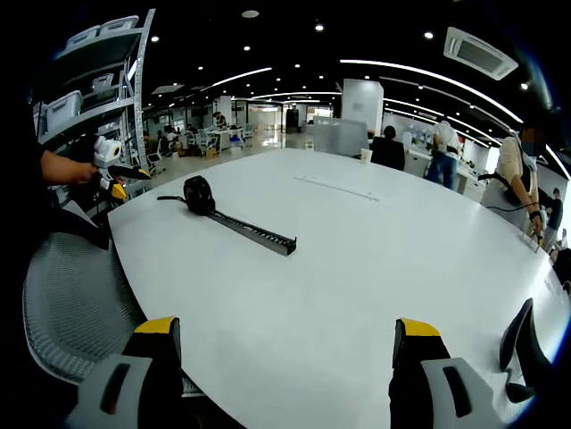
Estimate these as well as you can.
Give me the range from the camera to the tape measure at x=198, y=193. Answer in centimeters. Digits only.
39.6

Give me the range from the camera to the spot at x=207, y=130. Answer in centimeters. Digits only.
447.1

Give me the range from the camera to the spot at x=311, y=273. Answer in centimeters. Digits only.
27.6

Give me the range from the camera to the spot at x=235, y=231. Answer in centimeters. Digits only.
36.1

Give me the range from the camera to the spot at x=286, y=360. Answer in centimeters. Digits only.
16.5

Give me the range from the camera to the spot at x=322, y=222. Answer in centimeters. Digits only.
39.9

